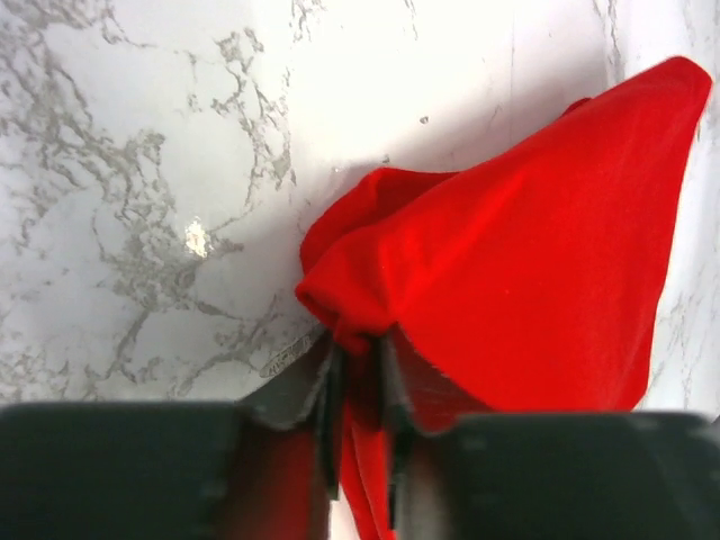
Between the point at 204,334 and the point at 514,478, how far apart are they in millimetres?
109

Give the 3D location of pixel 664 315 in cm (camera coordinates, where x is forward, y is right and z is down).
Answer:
(35.7, 24.4, 3.6)

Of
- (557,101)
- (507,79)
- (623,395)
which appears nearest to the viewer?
(507,79)

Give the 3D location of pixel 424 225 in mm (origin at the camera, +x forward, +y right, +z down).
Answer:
(144, 19, -15)

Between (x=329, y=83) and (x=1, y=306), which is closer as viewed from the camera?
(x=1, y=306)

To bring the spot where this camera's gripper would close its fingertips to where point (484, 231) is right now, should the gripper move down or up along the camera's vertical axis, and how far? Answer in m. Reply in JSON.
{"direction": "up", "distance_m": 0.034}

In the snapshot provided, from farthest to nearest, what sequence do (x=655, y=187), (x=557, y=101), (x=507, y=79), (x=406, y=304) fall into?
(x=655, y=187) → (x=557, y=101) → (x=507, y=79) → (x=406, y=304)

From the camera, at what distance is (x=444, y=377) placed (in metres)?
0.093

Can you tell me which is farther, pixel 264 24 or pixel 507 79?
pixel 507 79

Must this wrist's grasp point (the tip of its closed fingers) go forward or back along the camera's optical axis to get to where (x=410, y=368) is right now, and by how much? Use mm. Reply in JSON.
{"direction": "back", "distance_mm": 53}

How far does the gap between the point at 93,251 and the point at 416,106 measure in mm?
112

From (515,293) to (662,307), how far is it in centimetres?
24.6

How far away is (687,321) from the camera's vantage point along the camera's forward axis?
0.403 m

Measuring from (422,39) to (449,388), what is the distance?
0.402 ft

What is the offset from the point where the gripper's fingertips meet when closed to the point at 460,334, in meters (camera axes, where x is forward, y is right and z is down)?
(0.020, 0.038, 0.006)

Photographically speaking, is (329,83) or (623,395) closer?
(329,83)

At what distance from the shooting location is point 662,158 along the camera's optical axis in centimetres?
22.5

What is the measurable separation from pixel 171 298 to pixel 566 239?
0.158 m

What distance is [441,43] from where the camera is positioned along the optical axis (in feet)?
0.517

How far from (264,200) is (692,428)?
0.374 feet

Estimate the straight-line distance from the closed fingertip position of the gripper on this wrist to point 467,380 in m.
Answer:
0.056

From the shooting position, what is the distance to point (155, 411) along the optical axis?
0.112 feet

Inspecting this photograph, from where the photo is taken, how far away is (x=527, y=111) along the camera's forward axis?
7.70 inches

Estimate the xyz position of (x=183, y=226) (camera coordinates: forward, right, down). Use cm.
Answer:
(11.5, -4.8, -1.2)

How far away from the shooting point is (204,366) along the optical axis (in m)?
0.126

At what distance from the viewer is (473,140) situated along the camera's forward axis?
0.582 ft

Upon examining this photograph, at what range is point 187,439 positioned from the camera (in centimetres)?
3.2
